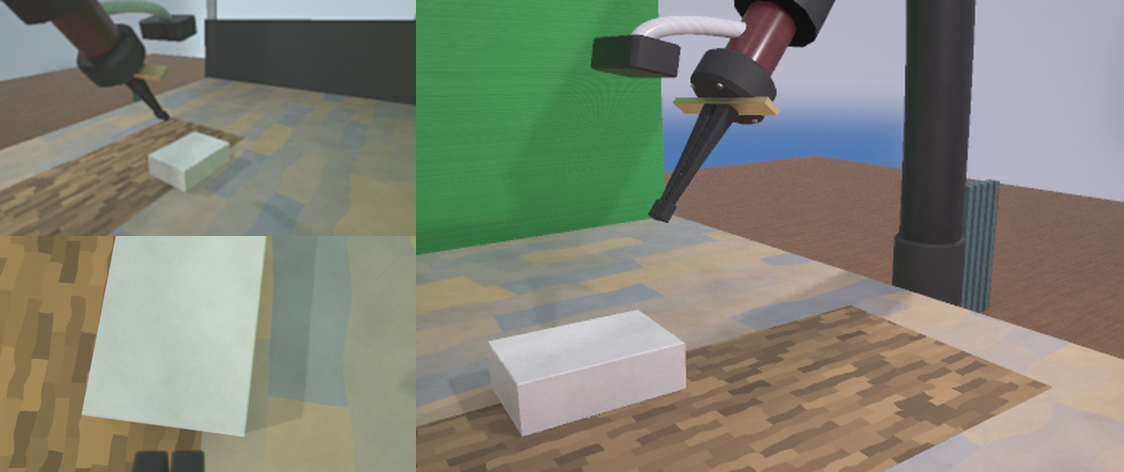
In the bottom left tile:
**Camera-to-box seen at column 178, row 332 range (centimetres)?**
Approximately 19.0 cm.

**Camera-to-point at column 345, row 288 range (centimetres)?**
Approximately 23.3 cm.

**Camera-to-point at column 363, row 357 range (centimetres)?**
Approximately 22.4 cm.

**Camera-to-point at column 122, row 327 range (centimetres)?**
Approximately 19.1 cm.

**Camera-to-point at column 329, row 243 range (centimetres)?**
Approximately 23.9 cm.

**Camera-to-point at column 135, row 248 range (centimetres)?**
Approximately 19.9 cm.

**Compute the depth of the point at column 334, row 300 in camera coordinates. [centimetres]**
That's 23.1 cm.

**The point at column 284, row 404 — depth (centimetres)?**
It's roughly 22.0 cm from the lens.

